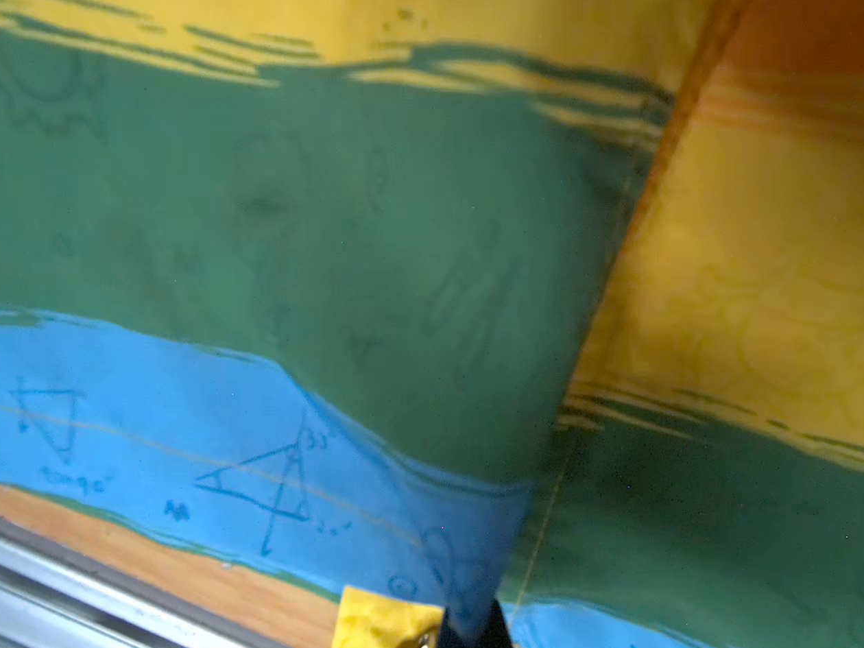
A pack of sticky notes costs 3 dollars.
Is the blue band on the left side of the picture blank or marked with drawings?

Marked with drawings

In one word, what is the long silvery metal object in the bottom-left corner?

Rail

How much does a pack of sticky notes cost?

3 dollars

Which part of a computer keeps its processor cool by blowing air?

The fan

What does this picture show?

A blurry close-up of colourful sheet-like material with yellow, green and blue bands and some sketched marks, above a wooden surface and a silvery metal strip.

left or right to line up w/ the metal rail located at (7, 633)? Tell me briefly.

left

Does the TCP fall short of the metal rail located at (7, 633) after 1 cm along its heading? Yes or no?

Yes.

